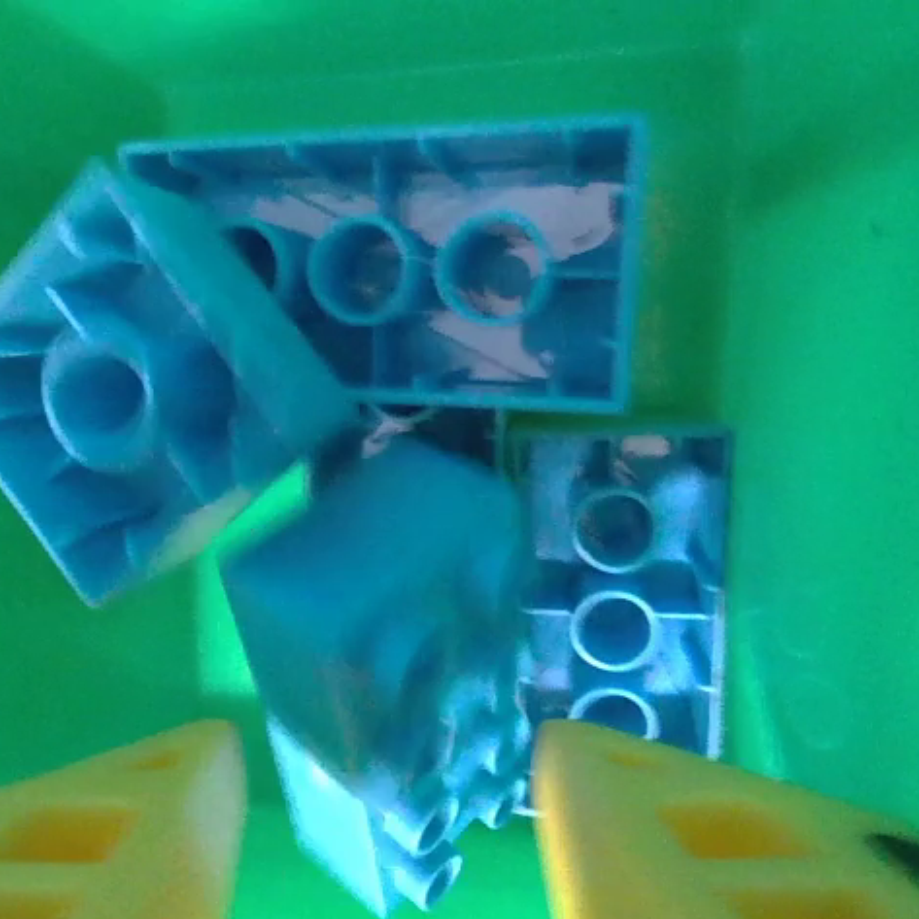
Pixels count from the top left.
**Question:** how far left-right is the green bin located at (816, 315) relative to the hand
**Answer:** Around 5.6 cm to the right.

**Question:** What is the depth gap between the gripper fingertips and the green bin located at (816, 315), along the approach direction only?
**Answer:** Roughly 2.9 cm.

